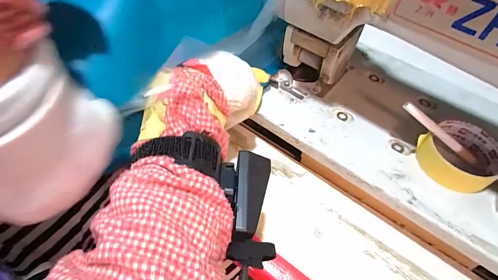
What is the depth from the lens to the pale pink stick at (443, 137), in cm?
31.9
